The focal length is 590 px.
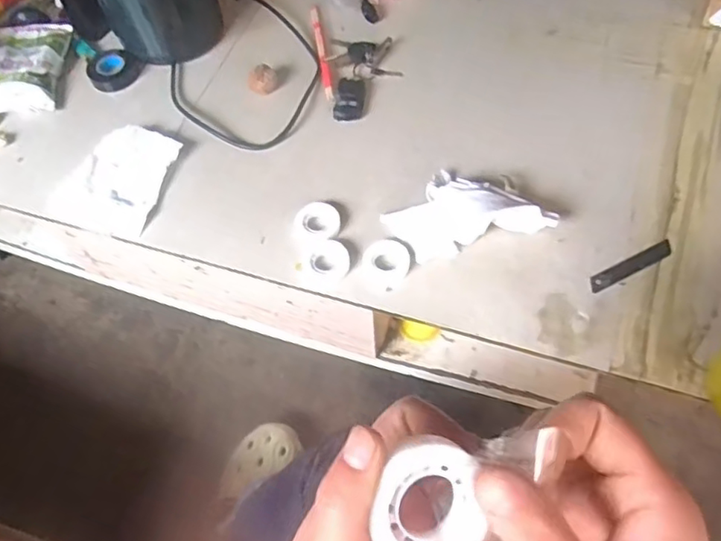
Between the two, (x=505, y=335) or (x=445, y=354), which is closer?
(x=505, y=335)

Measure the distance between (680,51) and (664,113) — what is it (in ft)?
0.36

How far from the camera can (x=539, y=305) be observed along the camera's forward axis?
1.873ft

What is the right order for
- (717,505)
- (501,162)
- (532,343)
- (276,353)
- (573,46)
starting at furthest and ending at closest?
(276,353) → (717,505) → (573,46) → (501,162) → (532,343)

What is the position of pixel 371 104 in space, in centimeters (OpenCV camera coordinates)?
(1.3, -20.3, 72.5)

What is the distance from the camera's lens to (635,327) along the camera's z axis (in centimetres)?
55.4

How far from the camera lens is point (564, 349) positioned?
553 millimetres

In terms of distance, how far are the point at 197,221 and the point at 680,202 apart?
20.38 inches

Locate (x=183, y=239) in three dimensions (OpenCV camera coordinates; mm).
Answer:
(-198, -35, 660)

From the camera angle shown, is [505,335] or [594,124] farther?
[594,124]

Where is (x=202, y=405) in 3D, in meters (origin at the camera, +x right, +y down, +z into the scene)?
(-0.271, 0.230, 1.011)

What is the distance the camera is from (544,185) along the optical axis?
0.64m

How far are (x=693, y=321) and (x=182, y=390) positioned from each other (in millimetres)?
793

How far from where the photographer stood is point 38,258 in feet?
3.62

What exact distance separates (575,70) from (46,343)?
979 mm

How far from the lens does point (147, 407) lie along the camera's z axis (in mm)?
1009

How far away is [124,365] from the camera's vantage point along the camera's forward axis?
104.8 cm

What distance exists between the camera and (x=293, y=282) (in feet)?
2.02

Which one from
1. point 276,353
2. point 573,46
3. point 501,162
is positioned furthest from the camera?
point 276,353

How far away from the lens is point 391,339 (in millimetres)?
939

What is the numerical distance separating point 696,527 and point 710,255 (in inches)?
17.82

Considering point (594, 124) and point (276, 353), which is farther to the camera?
point (276, 353)

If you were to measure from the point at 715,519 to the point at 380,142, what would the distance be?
69.0 cm
